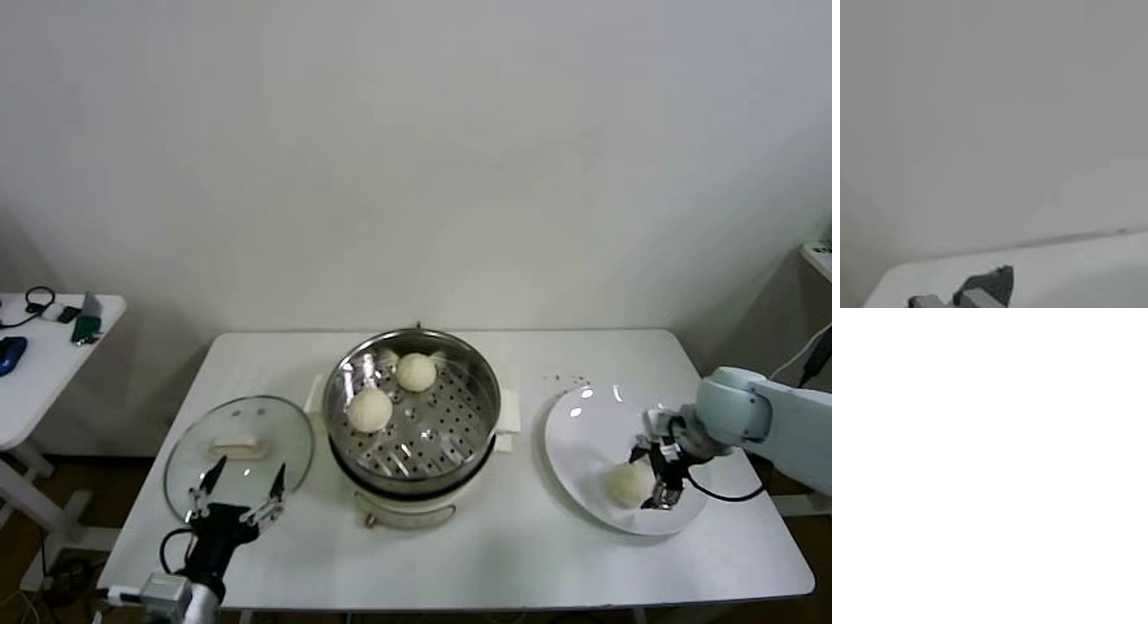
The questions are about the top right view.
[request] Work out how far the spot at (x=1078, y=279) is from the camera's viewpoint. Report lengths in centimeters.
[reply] about 59.1 centimeters
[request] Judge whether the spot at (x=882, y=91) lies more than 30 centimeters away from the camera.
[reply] yep
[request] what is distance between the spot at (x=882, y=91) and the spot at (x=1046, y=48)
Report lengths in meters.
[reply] about 0.214 meters
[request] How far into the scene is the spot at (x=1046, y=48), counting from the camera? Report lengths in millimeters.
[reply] about 634 millimeters
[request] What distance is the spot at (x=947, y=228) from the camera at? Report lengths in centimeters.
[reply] about 71.4 centimeters
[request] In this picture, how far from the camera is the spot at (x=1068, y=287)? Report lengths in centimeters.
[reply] about 57.6 centimeters
